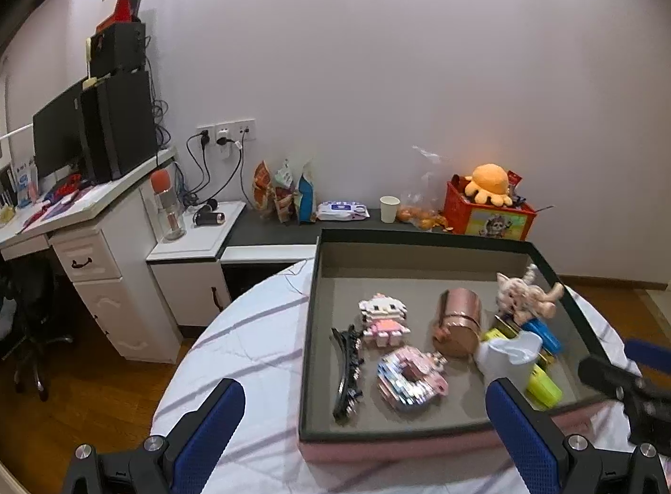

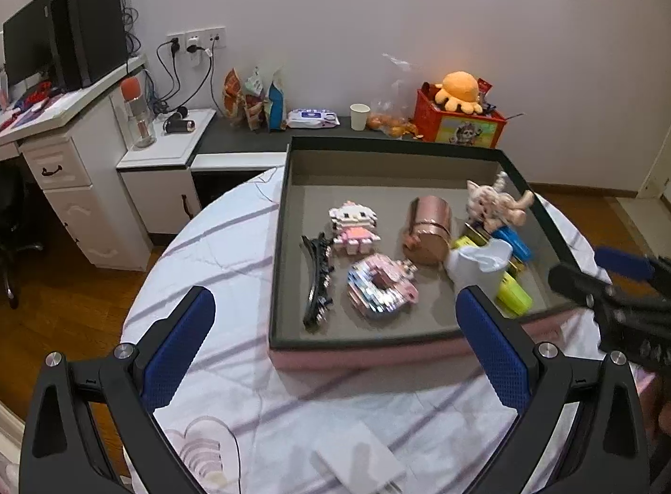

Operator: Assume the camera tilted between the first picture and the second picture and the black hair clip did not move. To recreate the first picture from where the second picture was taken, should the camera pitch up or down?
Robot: up
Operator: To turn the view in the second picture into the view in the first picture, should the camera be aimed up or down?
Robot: up
